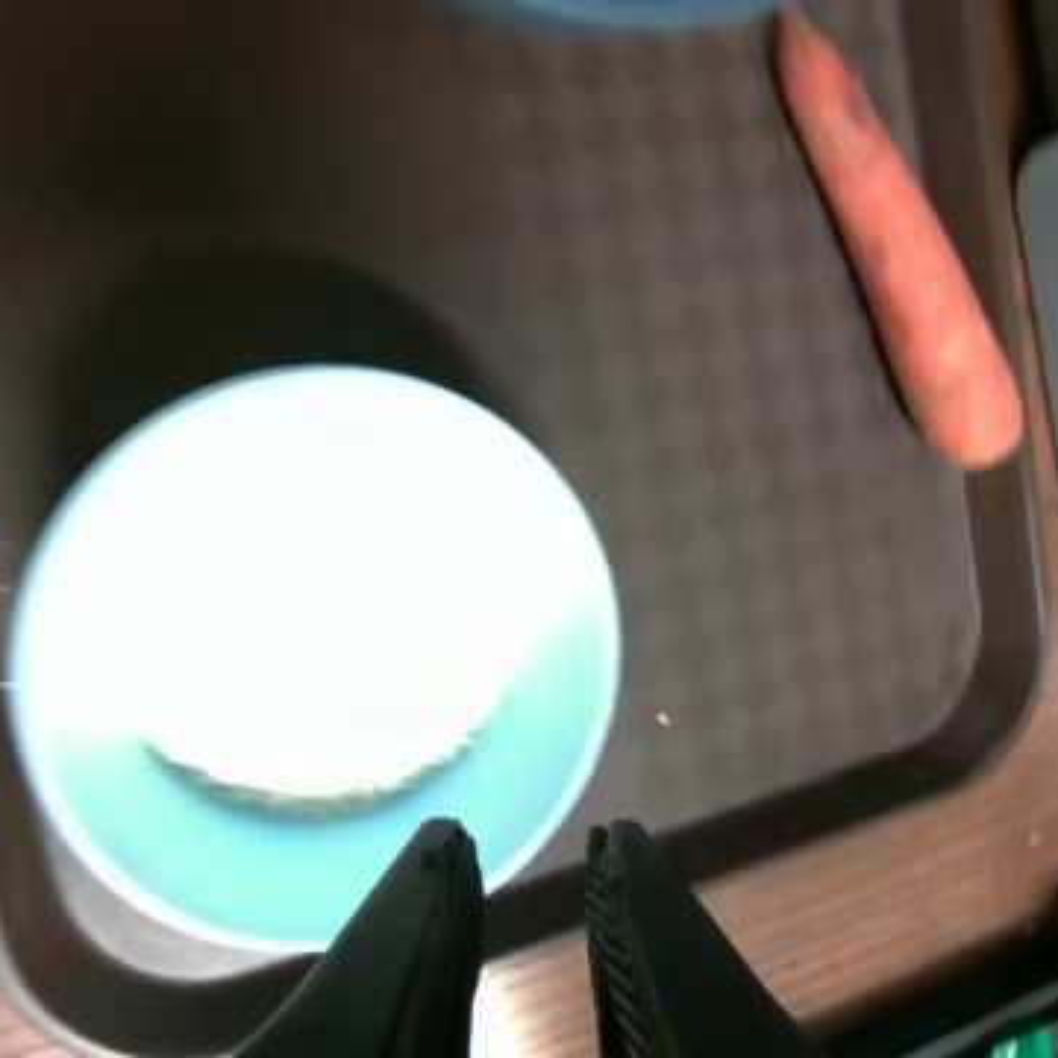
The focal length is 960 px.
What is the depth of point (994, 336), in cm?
28.1
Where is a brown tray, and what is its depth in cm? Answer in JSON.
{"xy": [151, 195], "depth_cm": 21.9}
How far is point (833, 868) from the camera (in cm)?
29.0
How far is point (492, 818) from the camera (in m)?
0.22
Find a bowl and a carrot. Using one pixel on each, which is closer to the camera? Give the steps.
Bowl: pixel (321, 548), depth ≈ 22.6 cm
Carrot: pixel (930, 318), depth ≈ 26.0 cm
Compare the depths: 22.6 < 26.0
Closer: bowl
